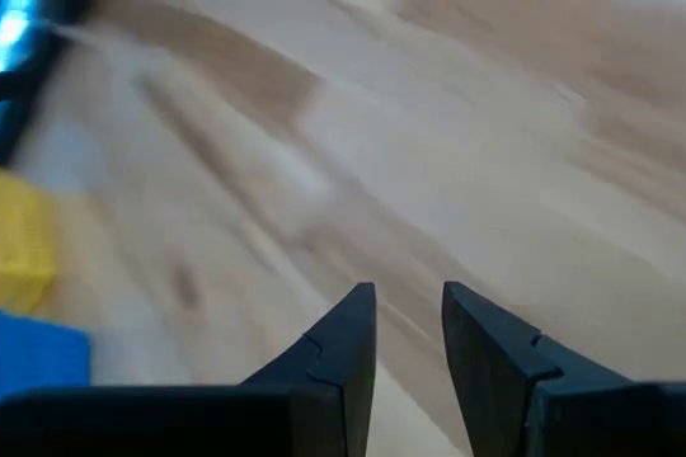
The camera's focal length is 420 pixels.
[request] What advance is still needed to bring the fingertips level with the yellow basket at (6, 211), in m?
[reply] 0.267 metres.
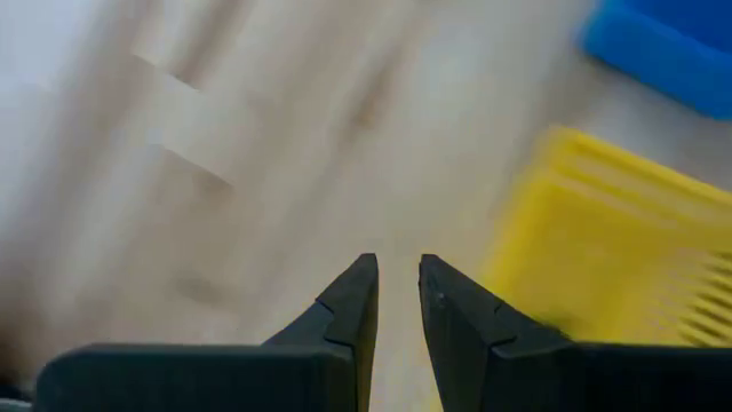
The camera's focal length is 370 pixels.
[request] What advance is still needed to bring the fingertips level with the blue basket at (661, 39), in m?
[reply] 0.075 metres.
